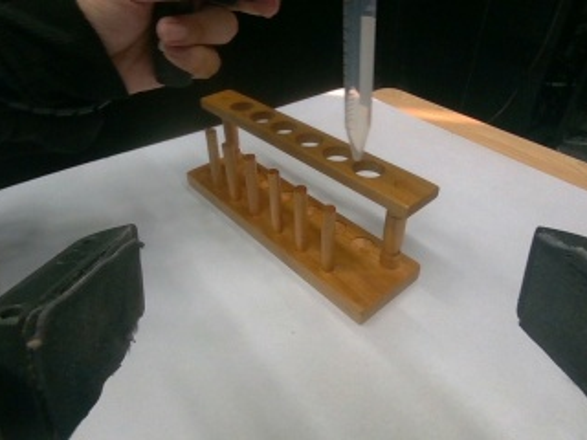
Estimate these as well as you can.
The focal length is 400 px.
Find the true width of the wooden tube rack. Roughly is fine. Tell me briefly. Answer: The wooden tube rack: about 101 mm.
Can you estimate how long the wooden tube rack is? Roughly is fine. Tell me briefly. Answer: Somewhere around 212 mm.
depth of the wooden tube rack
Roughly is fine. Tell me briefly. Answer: 304 mm from the camera.
